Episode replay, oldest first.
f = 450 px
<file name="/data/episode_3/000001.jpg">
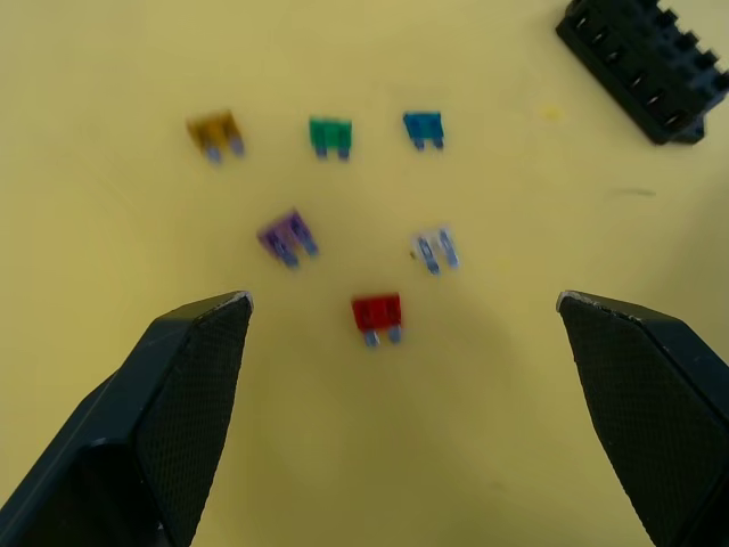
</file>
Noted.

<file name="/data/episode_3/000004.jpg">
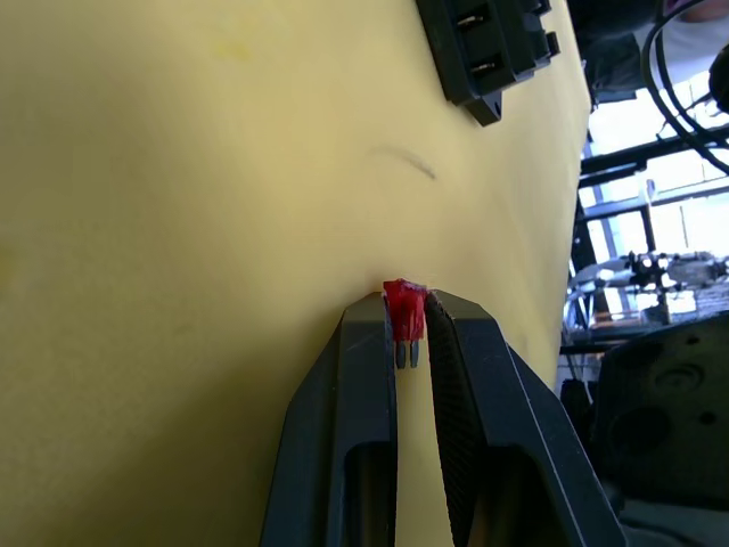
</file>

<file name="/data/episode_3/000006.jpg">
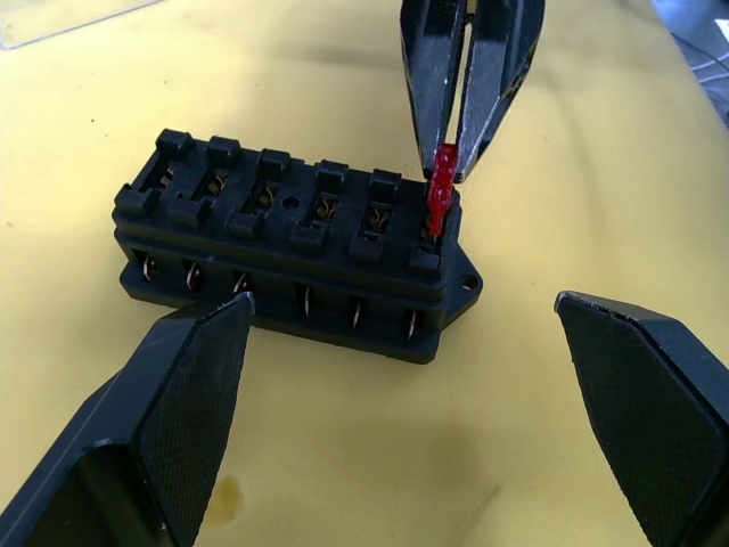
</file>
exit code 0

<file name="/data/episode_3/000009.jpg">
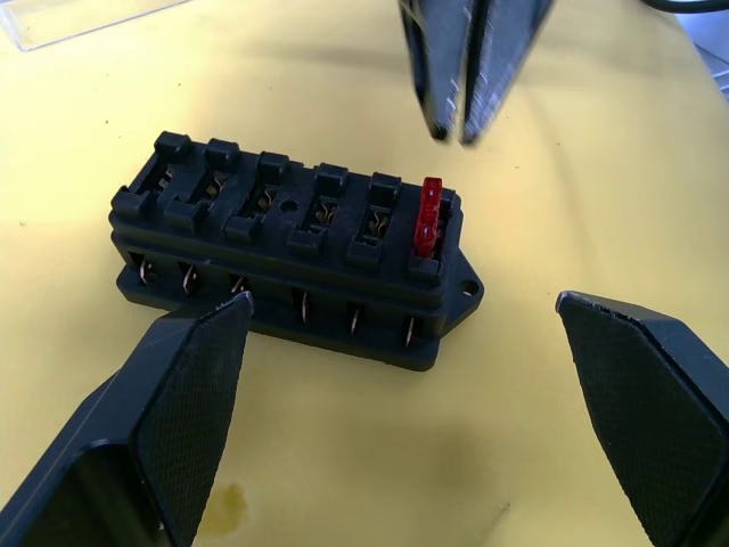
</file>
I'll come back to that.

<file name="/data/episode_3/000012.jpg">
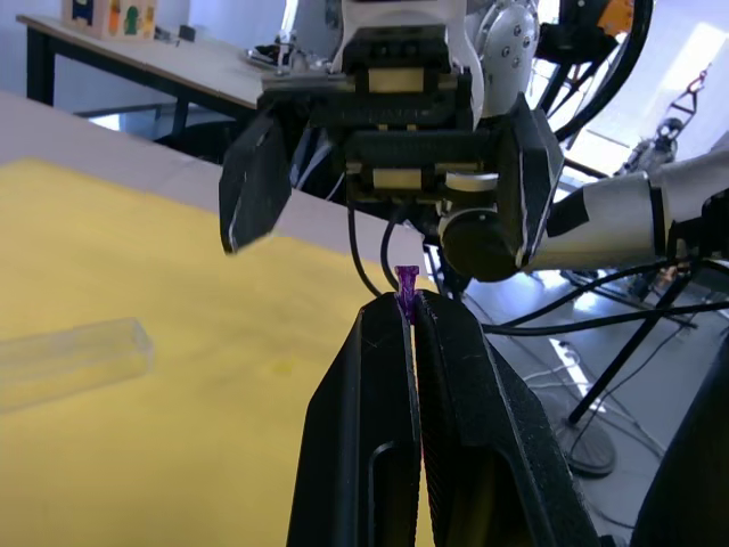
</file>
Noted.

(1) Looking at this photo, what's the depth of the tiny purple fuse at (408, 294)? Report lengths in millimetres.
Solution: 96
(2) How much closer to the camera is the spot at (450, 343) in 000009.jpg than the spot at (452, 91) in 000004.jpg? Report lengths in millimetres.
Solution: 23
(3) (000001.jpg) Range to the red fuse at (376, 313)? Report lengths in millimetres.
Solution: 164
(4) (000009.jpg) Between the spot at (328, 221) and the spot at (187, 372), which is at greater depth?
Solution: spot at (328, 221)
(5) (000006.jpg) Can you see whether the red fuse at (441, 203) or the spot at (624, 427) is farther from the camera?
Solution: red fuse at (441, 203)
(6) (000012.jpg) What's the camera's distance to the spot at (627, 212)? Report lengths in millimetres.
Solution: 316
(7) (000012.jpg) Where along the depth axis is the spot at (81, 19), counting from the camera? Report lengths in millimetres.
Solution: 1101
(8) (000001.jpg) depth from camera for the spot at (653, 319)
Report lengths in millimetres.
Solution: 75
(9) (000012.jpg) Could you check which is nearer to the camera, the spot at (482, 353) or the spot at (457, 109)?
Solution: spot at (482, 353)
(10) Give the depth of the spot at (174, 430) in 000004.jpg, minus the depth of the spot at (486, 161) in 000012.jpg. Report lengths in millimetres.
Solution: -102
